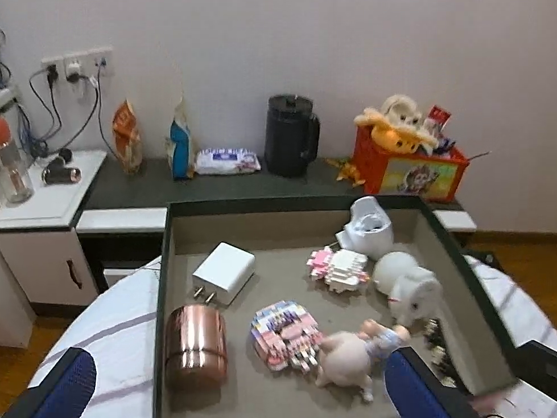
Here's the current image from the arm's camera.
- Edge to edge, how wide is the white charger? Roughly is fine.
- ~43 millimeters
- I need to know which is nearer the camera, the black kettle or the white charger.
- the white charger
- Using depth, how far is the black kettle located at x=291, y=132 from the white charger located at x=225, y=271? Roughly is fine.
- ~740 millimeters
